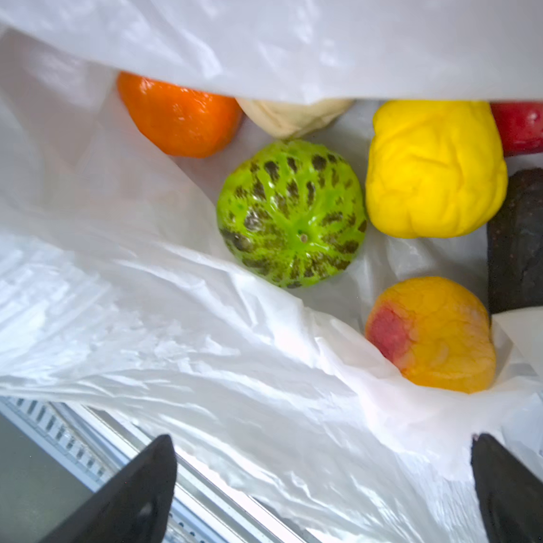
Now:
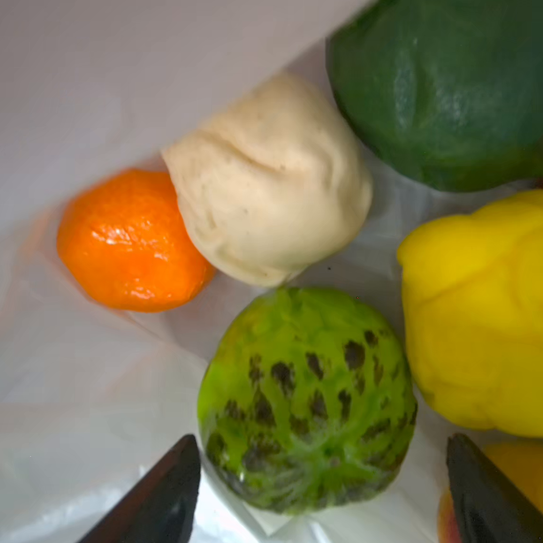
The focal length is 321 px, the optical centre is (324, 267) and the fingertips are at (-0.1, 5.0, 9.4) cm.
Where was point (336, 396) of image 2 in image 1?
[304, 185]
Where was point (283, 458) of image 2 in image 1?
[270, 224]
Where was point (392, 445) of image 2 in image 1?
[342, 231]
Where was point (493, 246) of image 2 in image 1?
[433, 107]
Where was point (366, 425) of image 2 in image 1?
[325, 212]
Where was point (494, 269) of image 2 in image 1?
[430, 120]
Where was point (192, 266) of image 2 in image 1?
[221, 118]
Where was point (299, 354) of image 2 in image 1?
[282, 157]
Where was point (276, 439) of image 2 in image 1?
[266, 209]
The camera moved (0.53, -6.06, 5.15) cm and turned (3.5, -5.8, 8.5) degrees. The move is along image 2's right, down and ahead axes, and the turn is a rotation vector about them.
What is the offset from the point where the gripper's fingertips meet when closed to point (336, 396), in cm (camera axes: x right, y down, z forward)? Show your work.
In image 1: (304, 185)
Lens distortion: small
Without the rotation = (304, 185) rotated by (-3.5, 5.8, -8.5) degrees = (326, 207)
Parallax in y = 207 - 396 = -189 px
Pixels from centre = 207 - 267 = -60 px
Depth = (focal length · move down - pixels from centre · move ahead) / parallax = (321 · (-6.06) - (-60) · 5.15) / (-189) = (-1945.26 - (-309)) / (-189) = -1636.26 / (-189) = 8.7 cm
Right of the camera ≈ 0.3 cm
Down from the camera ≈ 3.3 cm
Offset = (right, down, depth) - fingertips = (0.3, 3.3, 8.7) - (-0.1, 5.0, 9.4) = (0.4, -1.7, -0.7) cm
Between the fingers? no
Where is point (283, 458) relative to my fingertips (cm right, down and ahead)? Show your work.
In image 1: (270, 224)
Lens distortion: small
Without the rotation = (270, 224) rotated by (-3.5, 5.8, -8.5) degrees = (299, 250)
Parallax in y = 250 - 458 = -208 px
Pixels from centre = 250 - 267 = -17 px
Depth = (focal length · move down - pixels from centre · move ahead) / parallax = (321 · (-6.06) - (-17) · 5.15) / (-208) = (-1945.26 - (-87.55)) / (-208) = -1857.71 / (-208) = 8.9 cm
Right of the camera ≈ -1.1 cm
Down from the camera ≈ 5.0 cm
Offset = (right, down, depth) - fingertips = (-1.1, 5.0, 8.9) - (-0.1, 5.0, 9.4) = (-1.0, 0.0, -0.5) cm
Between the fingers? yes
